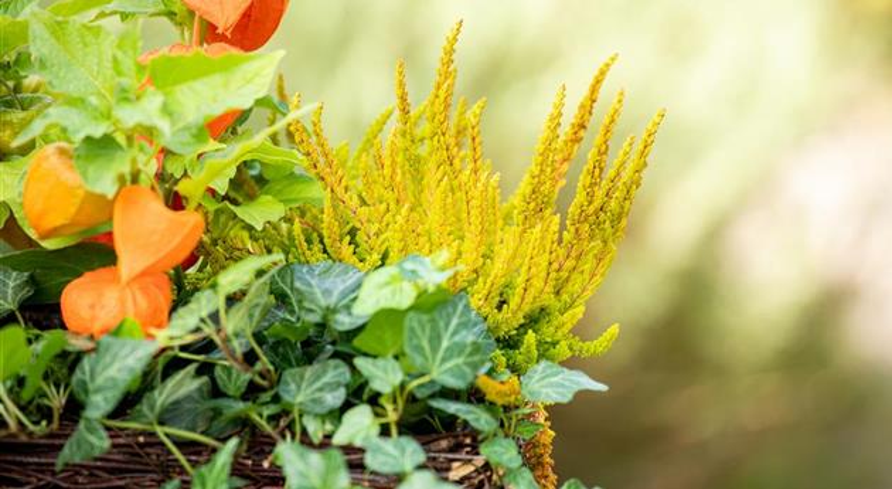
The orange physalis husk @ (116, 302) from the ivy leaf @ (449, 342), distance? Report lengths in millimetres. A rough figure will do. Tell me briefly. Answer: I'd say 140 millimetres.
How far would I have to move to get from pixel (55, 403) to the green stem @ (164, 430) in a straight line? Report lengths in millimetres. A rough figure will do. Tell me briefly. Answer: About 50 millimetres apart.
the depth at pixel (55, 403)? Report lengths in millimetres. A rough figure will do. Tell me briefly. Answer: I'd say 663 millimetres.
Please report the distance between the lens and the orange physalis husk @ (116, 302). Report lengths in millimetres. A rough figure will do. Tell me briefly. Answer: 665 millimetres, roughly.
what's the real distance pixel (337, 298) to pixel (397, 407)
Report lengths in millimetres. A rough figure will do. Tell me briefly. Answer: Roughly 54 millimetres.
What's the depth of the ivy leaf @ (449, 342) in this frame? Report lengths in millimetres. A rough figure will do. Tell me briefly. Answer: 647 millimetres from the camera.
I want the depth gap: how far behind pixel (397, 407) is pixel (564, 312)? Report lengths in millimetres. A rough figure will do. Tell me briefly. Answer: Around 128 millimetres, I think.
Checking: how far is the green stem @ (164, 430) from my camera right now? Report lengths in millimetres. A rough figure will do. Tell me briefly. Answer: 650 millimetres or so.
